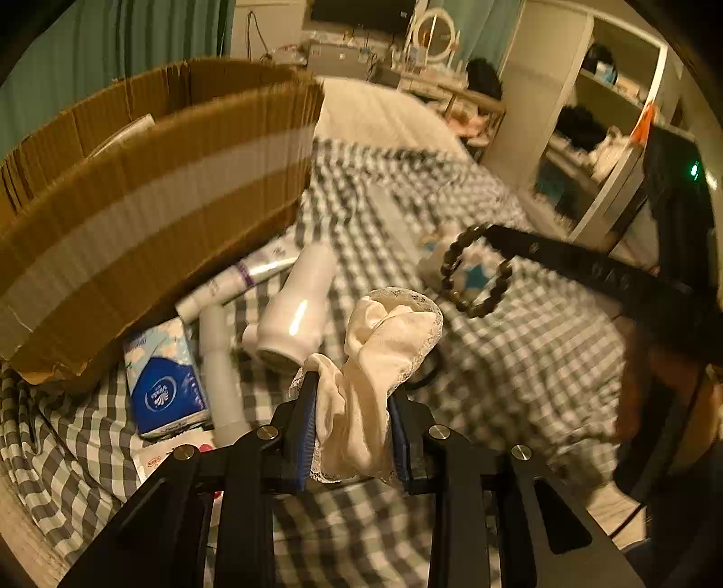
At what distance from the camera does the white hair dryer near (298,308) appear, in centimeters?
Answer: roughly 18.2 centimeters
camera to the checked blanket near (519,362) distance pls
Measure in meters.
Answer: roughly 0.211 meters
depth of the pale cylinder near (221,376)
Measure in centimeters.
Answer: roughly 16.5 centimeters
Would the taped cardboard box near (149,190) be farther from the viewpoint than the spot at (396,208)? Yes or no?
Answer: no
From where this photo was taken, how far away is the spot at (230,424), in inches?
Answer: roughly 5.9 inches
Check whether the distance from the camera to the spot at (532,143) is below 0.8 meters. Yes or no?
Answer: no
